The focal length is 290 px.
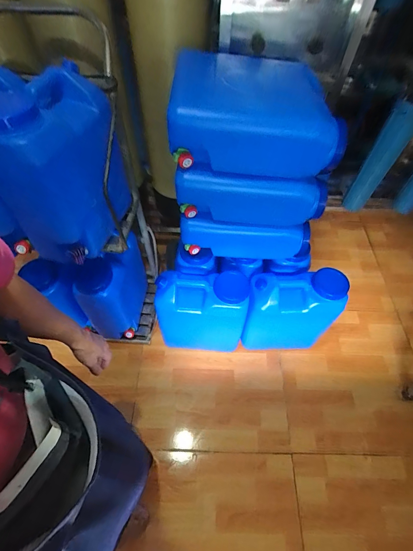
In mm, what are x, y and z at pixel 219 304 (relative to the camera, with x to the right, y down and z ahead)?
(45, 102, 1018)

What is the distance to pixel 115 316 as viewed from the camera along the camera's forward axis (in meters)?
1.16

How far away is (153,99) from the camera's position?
1.10m

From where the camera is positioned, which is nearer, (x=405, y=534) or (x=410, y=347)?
(x=405, y=534)

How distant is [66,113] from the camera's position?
2.248 ft

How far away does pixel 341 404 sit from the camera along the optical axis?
4.173ft

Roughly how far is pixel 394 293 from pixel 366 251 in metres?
0.32

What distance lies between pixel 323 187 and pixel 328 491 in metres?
1.08

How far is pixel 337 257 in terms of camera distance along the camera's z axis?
179.9cm

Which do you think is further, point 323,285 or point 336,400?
point 336,400

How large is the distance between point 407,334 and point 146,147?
159.0 centimetres

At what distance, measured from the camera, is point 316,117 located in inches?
28.33

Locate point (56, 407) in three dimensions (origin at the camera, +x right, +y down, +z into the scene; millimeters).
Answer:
(-108, 95, 211)

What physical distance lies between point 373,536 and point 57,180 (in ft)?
4.86

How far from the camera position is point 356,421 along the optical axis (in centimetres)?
123.1

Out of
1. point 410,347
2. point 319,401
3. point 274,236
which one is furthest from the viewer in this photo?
point 410,347

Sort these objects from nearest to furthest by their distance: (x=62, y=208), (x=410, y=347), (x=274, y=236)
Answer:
1. (x=62, y=208)
2. (x=274, y=236)
3. (x=410, y=347)

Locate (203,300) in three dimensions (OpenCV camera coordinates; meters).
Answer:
(-0.010, 0.090, 1.050)

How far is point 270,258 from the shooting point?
1.09m

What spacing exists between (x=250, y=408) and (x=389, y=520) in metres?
0.58

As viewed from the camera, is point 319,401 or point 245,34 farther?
point 319,401

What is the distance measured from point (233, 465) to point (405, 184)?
1739 mm

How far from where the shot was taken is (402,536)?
100.5 centimetres
